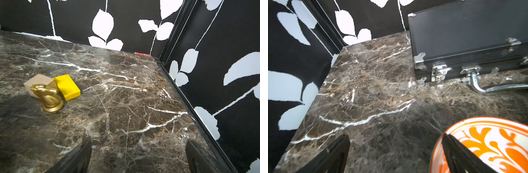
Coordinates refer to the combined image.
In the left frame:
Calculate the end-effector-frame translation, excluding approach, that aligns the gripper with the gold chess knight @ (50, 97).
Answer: 14.3 centimetres to the left and 0.6 centimetres up to line up with the gold chess knight @ (50, 97).
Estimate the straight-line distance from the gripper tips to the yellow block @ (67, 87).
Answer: Estimated at 18.6 centimetres.
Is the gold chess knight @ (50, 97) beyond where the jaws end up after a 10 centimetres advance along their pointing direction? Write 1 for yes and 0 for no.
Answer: 0
